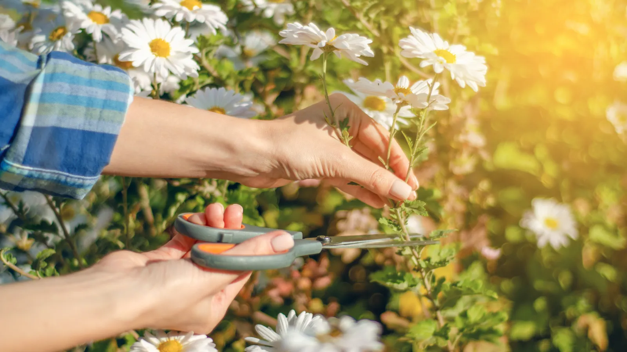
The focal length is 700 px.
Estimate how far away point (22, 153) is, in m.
0.567
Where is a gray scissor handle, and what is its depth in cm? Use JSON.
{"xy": [250, 262], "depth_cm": 50.2}
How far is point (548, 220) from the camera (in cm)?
79.6
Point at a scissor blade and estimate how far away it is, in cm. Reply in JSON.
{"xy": [377, 243], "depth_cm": 59.5}
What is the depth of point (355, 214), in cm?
83.6
